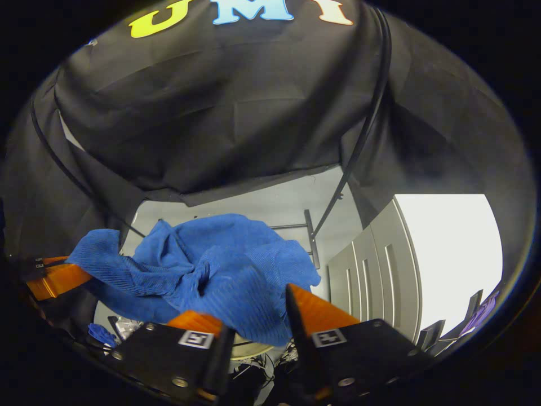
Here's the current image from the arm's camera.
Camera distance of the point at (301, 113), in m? About 0.749 m.
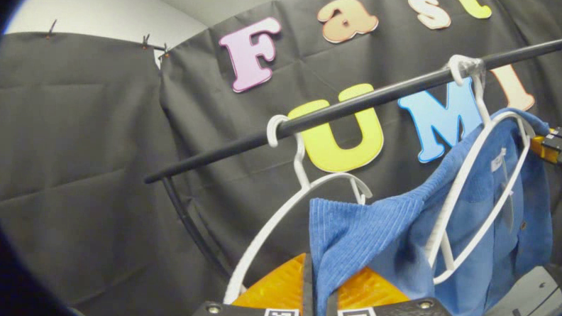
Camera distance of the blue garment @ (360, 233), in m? About 0.116 m.
